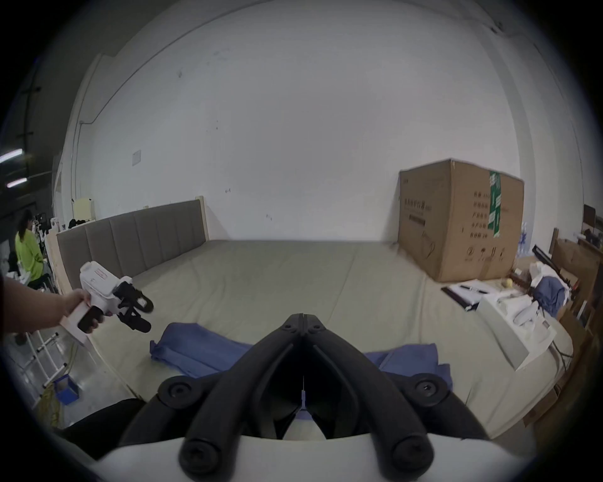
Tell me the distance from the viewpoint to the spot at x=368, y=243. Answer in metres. 1.120 metres
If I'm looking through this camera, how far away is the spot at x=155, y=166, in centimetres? 133.5 centimetres
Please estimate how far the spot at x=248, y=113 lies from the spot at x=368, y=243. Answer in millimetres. 1291 millimetres
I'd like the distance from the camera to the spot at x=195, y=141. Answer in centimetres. 121.0 centimetres
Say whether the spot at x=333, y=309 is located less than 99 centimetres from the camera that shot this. yes
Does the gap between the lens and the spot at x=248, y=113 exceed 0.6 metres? yes
